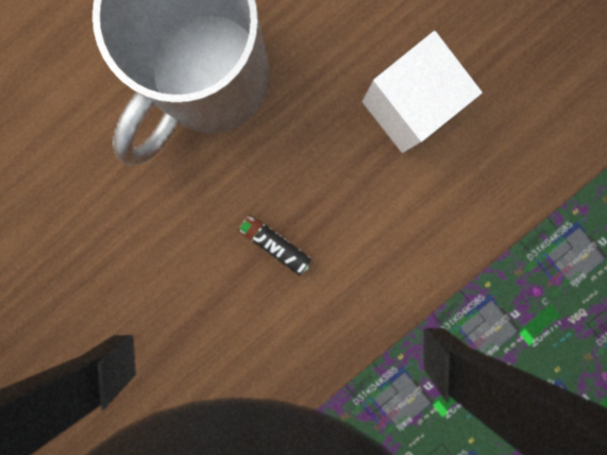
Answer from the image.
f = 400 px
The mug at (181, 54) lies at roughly 0.263 m from the camera.
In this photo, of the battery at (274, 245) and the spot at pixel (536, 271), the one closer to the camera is the battery at (274, 245).
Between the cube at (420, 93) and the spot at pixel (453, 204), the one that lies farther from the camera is the spot at pixel (453, 204).
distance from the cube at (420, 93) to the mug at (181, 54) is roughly 0.154 m
